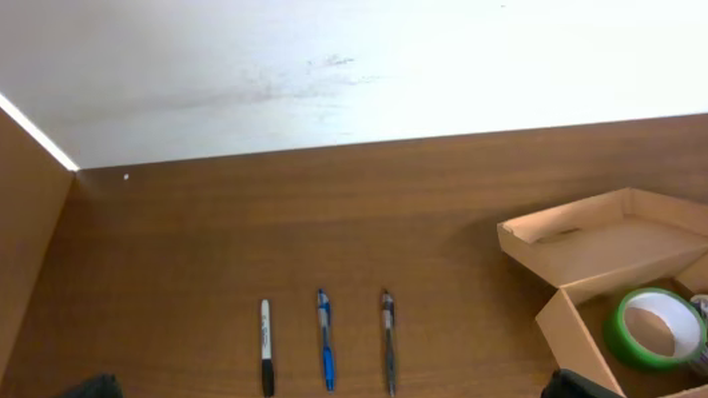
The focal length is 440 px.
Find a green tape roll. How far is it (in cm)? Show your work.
Pixel: (655, 301)
Edges: (655, 289), (655, 369)
Span in pixels = 369 − 289 = 80 px
Physical span ≈ 9.2 cm
Distance = focal length × physical span ÷ span in pixels = 440 × 9.2 ÷ 80 = 50.6 cm
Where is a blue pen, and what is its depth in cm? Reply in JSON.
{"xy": [323, 298], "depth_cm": 61.6}
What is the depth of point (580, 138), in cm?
70.1
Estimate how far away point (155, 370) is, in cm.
60.1
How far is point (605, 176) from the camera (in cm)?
66.1
